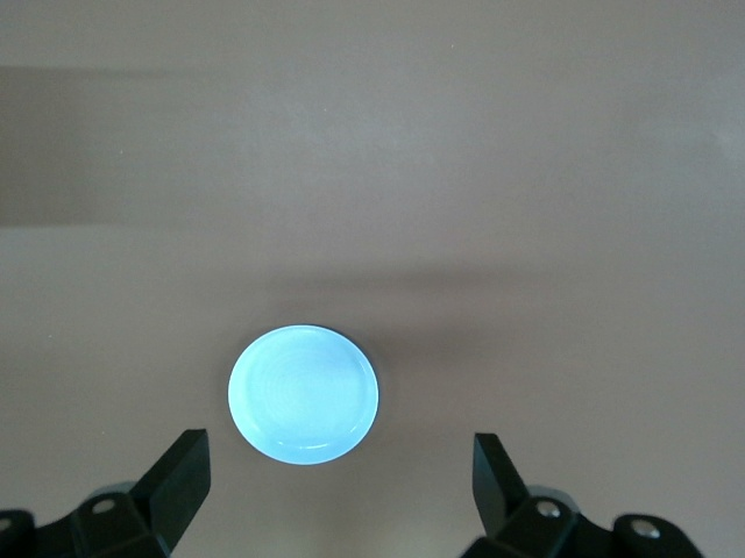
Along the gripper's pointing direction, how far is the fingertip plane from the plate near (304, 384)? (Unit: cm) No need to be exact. 40 centimetres
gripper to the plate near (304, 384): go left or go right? left
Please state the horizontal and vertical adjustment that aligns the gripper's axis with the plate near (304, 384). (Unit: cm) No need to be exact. left by 8 centimetres; down by 12 centimetres
